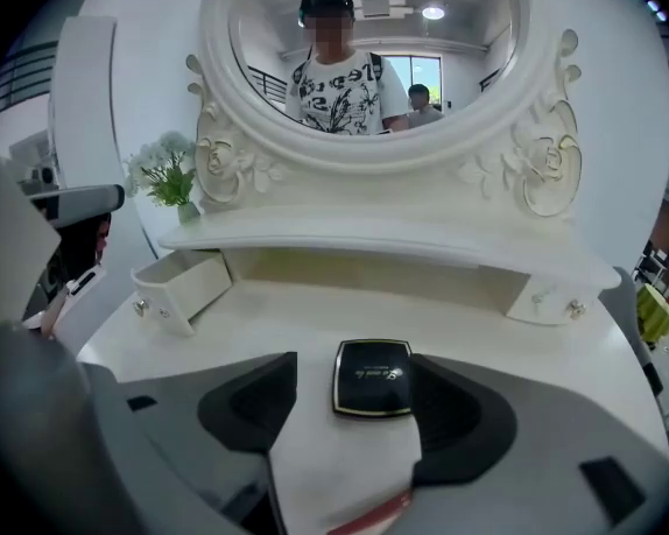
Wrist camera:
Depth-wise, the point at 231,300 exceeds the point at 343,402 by 12.7 cm.
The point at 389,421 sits 10.8 cm from the camera.
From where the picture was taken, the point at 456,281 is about 22.1 cm away.
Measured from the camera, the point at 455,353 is 14.3 cm away.
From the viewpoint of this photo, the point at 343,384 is 12.4 cm away.
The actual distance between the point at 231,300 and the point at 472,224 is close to 34.6 cm.
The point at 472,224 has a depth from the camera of 18.1 cm.
